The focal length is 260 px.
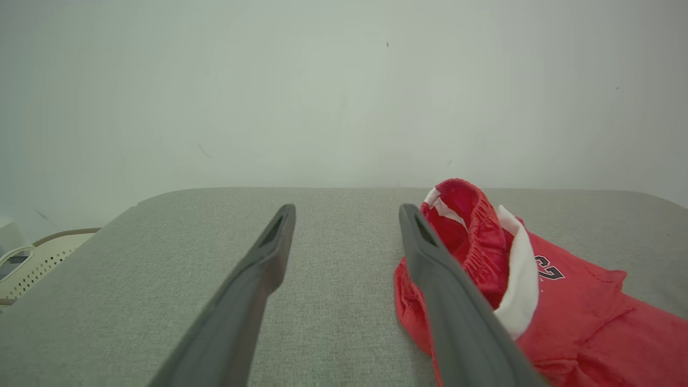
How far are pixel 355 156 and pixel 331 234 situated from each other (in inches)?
12.06

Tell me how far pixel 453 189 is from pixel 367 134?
35.0 cm

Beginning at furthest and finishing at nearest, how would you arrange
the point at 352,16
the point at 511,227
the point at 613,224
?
the point at 352,16, the point at 613,224, the point at 511,227

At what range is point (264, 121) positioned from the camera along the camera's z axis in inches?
21.81

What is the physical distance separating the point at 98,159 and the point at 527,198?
33.78 inches

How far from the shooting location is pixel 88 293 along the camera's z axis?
0.24 m

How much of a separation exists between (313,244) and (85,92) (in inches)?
23.18

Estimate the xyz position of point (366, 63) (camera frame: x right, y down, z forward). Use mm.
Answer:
(51, -243, 518)

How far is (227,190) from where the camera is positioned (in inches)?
17.67

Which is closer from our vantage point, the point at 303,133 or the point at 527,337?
the point at 527,337

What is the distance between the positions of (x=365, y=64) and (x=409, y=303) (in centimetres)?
45.5

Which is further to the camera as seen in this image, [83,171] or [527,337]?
[83,171]

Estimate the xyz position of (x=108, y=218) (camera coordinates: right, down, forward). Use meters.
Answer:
(-0.565, 0.080, 0.625)

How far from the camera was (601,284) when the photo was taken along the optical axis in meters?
0.22

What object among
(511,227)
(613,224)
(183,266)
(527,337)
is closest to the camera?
(527,337)

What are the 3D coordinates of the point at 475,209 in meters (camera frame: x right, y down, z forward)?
(0.109, 0.020, 0.212)

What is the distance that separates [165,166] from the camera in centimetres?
58.1

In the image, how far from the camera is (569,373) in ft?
0.55

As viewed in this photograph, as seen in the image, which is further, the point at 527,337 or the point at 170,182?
the point at 170,182

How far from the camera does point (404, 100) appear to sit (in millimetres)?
550

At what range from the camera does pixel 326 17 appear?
484 millimetres

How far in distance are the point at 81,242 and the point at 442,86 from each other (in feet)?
3.05

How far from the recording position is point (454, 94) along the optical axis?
1.803 feet
